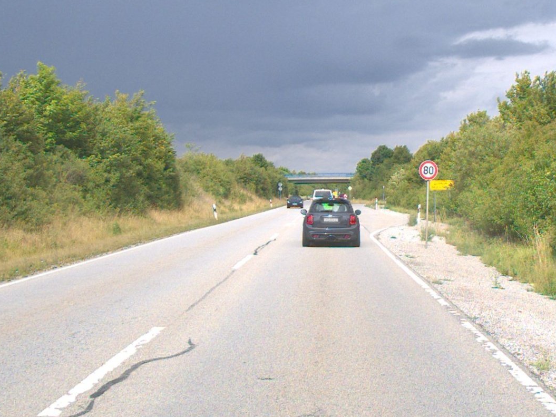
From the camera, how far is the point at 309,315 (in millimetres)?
10921

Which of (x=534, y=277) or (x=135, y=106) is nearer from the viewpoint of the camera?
(x=534, y=277)

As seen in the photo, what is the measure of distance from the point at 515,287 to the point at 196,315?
782cm

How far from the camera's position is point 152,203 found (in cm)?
5111

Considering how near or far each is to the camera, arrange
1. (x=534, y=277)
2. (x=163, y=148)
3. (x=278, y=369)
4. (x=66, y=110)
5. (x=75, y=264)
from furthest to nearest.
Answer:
1. (x=163, y=148)
2. (x=66, y=110)
3. (x=75, y=264)
4. (x=534, y=277)
5. (x=278, y=369)

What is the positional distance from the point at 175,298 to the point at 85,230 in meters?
21.5

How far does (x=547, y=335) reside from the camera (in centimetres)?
968

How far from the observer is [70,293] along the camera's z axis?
545 inches

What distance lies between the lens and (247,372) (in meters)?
7.49

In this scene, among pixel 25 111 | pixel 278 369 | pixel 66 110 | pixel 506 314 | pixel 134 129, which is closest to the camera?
pixel 278 369

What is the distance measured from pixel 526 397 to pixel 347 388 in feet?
4.62

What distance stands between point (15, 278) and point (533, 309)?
977cm

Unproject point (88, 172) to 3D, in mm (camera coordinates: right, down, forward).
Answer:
(-8511, -1569, 39165)

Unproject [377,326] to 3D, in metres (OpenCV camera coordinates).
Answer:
(1.18, 1.33, 10.12)

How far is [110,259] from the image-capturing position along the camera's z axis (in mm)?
21369

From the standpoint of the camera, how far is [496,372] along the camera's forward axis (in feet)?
23.8

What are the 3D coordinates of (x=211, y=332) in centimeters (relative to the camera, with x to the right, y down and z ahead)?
(-74, 132, 967)

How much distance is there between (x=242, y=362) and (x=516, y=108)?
1719 inches

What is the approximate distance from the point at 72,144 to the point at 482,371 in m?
37.0

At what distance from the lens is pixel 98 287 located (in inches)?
580

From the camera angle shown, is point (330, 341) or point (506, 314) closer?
point (330, 341)

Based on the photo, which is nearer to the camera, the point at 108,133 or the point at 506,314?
the point at 506,314

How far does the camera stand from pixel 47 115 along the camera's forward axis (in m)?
39.1
